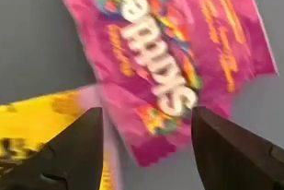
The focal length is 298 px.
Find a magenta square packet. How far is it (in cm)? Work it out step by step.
Location: (168, 40)
Edges: (91, 65), (254, 1)
Span in pixels = sqrt((254 - 91)^2 + (65 - 1)^2) = 175 px
Actual span ≈ 7.2 cm
Depth = focal length * actual span / span in pixels = 298 * 7.2 / 175 = 12.3 cm
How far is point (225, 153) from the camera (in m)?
0.078
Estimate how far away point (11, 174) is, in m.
0.060
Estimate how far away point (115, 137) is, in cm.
11.8
